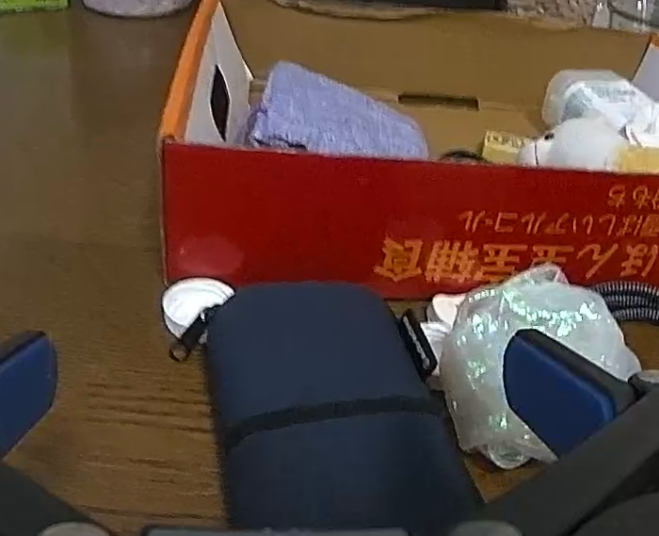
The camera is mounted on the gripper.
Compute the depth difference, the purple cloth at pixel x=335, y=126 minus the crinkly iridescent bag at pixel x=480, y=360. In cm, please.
11.6
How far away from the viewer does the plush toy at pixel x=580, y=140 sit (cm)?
34.8
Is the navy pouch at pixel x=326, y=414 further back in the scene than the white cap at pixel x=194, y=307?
No
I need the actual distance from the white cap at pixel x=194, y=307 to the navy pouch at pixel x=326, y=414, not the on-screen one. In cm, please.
8.0
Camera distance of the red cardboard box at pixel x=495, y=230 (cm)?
28.1
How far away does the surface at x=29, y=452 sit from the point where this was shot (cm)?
21.6
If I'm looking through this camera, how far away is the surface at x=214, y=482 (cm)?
22.0
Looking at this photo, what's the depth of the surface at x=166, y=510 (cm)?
20.8
